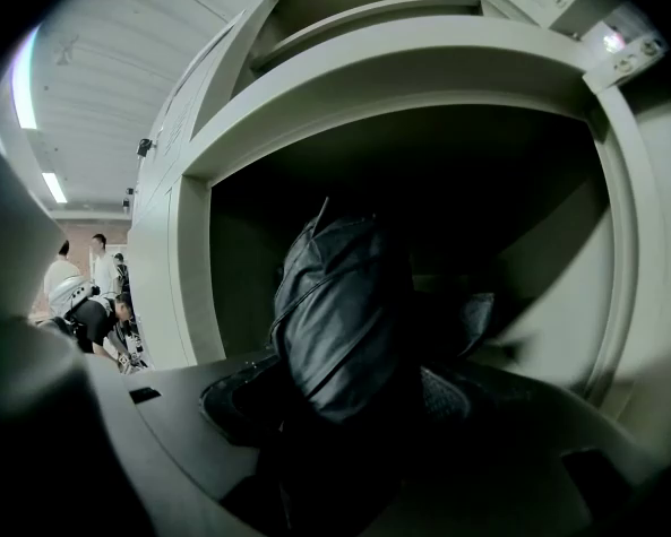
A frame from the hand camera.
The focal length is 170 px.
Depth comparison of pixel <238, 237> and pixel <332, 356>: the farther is pixel <238, 237>.
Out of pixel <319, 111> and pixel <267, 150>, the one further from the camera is pixel <267, 150>.
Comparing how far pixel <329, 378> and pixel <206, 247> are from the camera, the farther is pixel <206, 247>.
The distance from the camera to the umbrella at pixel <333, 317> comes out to 0.07 meters.
